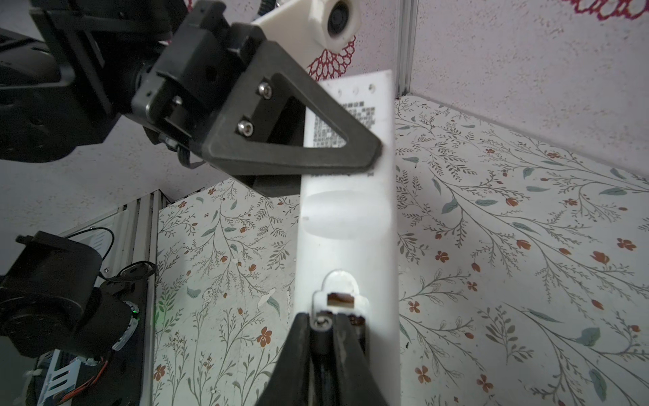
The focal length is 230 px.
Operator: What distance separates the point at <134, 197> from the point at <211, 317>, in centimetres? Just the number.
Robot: 39
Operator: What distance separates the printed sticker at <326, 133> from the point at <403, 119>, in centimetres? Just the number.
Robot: 52
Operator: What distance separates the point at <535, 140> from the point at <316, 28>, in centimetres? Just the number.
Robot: 50
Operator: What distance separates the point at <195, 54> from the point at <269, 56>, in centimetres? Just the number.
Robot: 3
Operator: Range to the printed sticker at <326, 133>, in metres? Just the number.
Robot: 0.12
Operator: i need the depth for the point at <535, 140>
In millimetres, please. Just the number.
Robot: 431
